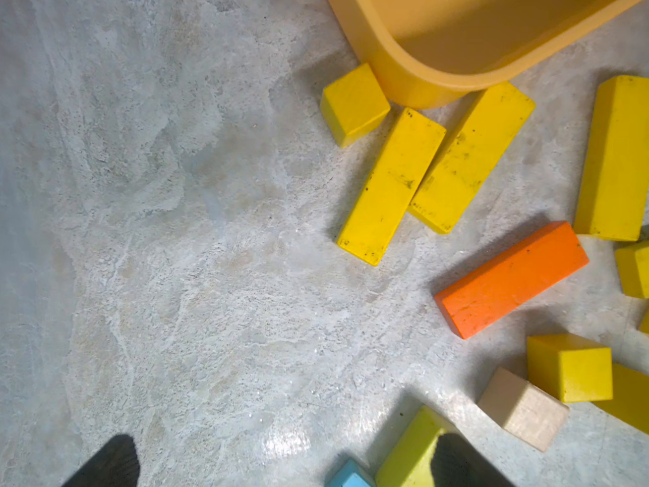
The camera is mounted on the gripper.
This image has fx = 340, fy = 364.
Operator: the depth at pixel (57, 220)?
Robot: Roughly 20.8 cm.
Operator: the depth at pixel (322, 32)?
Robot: Roughly 22.3 cm.
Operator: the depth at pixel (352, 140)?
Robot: Roughly 21.7 cm.
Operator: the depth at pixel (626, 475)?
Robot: Roughly 24.9 cm.
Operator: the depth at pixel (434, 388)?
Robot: Roughly 23.4 cm.
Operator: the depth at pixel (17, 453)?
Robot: Roughly 20.8 cm.
